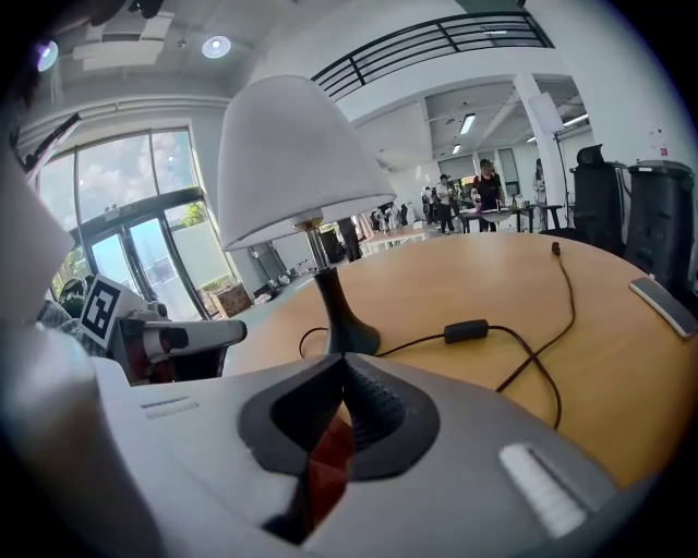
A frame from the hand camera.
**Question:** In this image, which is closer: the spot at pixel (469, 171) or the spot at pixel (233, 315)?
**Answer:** The spot at pixel (233, 315)

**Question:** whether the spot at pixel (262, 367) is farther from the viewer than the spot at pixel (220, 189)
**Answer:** Yes

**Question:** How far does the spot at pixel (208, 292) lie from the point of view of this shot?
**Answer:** 2.75 m

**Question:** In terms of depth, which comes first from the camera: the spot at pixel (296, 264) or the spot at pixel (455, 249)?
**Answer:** The spot at pixel (455, 249)

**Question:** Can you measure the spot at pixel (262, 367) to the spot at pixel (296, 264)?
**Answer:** 4.07 m

